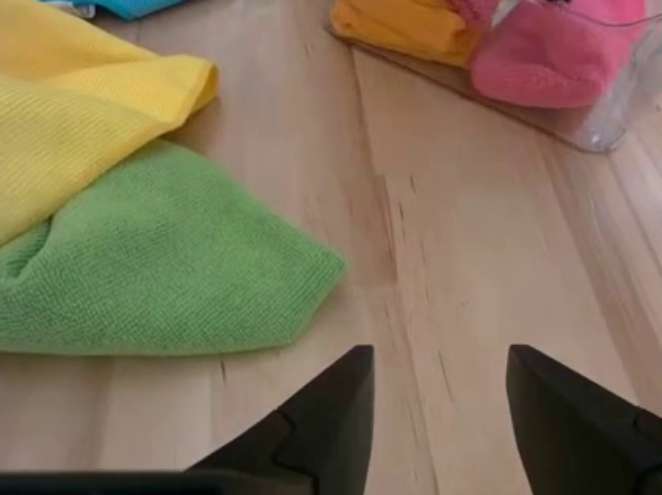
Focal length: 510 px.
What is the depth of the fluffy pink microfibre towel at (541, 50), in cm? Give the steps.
Actual span ≈ 9.3 cm
Edge pixels: (477, 50), (629, 50)
Span in the image = 629 − 477 = 152 px
Distance from the camera = focal length × actual span ÷ span in the image = 510 × 9.3 ÷ 152 = 31.2 cm
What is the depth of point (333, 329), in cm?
24.5
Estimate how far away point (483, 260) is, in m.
0.282
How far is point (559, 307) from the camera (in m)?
0.275
